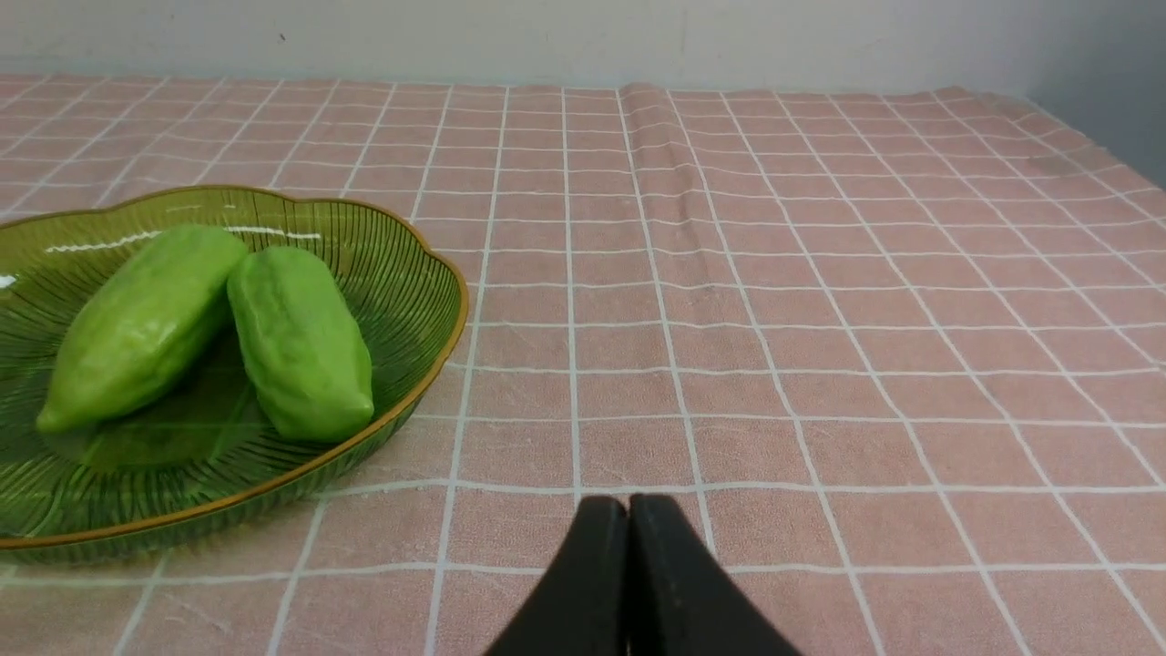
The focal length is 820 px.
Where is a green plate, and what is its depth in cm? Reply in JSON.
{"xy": [123, 488], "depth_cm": 31.3}
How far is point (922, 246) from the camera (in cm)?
50.2
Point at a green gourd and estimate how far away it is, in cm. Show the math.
Position in the image: (143, 329)
Opposite edges: (58, 432), (224, 229)
Size in pixels = √((224 - 58)² + (432 - 229)²) = 262 px
True size ≈ 10.8 cm
Depth = focal length × true size / size in pixels = 820 × 10.8 / 262 = 33.8 cm
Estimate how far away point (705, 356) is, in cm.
40.1
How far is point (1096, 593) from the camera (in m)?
0.292
